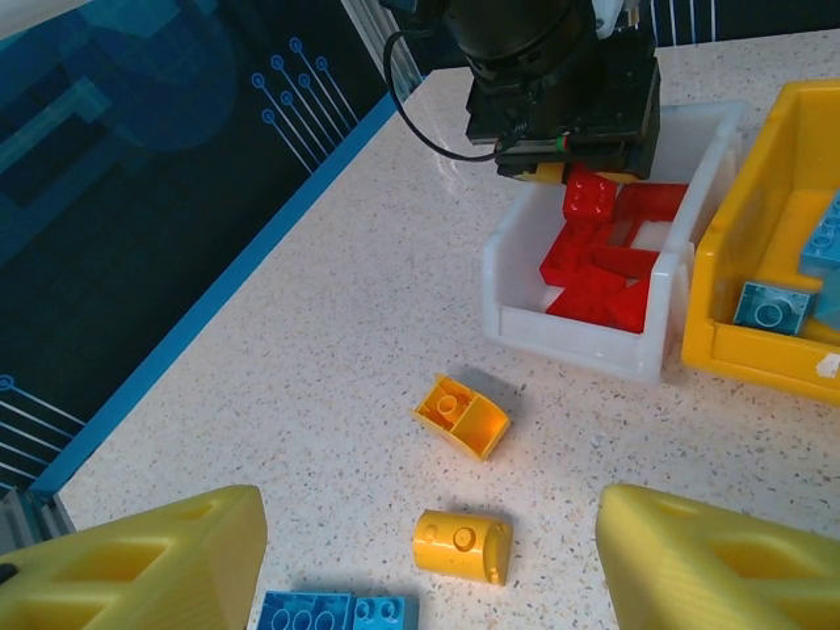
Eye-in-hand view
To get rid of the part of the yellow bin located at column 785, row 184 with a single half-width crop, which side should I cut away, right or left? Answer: right
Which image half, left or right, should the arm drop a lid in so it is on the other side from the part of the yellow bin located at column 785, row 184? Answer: left
